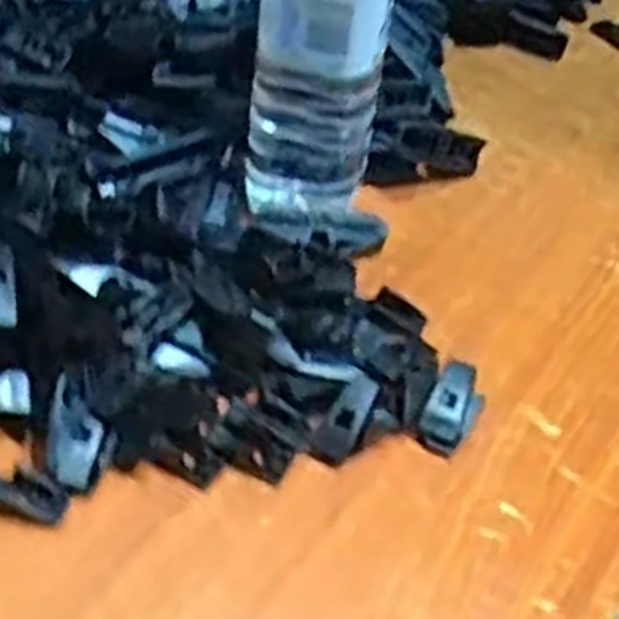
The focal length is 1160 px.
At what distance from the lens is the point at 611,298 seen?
2.097 feet

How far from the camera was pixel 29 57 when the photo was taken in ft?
2.20

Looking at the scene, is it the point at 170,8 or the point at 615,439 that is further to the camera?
the point at 170,8

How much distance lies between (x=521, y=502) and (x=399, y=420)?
0.217 ft

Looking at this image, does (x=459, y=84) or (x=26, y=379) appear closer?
(x=26, y=379)

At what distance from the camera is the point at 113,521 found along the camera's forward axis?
0.49 meters

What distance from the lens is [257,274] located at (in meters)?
0.59

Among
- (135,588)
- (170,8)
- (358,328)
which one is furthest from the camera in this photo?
(170,8)

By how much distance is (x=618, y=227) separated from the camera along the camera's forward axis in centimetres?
69.1

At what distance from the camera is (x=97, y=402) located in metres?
0.51

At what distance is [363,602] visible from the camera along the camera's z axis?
0.47m

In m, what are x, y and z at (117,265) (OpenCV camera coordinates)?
(-0.092, -0.021, 0.555)

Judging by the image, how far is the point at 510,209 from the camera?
691 mm

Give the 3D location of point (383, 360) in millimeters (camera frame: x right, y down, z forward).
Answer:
(35, 24, 556)

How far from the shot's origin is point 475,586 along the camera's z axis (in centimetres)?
48.4

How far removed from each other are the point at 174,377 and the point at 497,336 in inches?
6.81

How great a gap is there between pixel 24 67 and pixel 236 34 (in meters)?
0.13

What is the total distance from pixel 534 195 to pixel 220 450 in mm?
285

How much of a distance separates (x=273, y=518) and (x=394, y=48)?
33.7 centimetres

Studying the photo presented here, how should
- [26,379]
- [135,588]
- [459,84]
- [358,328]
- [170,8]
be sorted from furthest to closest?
[459,84]
[170,8]
[358,328]
[26,379]
[135,588]

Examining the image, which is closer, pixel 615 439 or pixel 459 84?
pixel 615 439

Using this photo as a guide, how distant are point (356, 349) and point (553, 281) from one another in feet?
0.45

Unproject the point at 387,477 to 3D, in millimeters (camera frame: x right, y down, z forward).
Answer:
(35, 76, 528)
